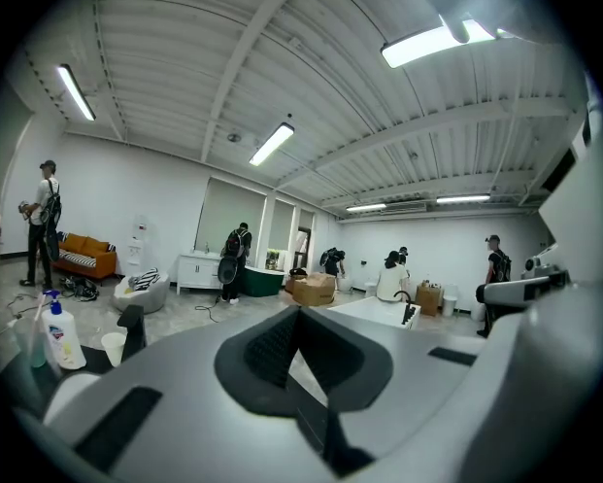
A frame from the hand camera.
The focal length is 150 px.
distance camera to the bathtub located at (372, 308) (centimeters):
171
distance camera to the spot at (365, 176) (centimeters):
285
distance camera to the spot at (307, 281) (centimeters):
316
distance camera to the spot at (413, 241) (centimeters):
368
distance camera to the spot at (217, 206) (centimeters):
303
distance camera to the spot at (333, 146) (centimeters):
211
